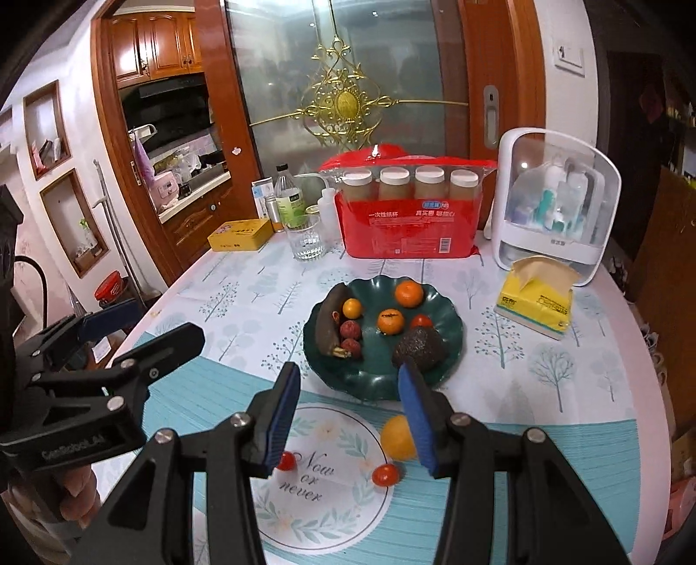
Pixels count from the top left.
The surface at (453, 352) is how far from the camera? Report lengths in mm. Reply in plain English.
Roughly 346 mm.
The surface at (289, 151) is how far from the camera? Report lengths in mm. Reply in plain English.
Roughly 663 mm.
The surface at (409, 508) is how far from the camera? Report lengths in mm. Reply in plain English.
Roughly 220 mm.
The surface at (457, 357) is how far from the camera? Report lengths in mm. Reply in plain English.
Roughly 334 mm.
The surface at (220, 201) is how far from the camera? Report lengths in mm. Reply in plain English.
Roughly 1580 mm.
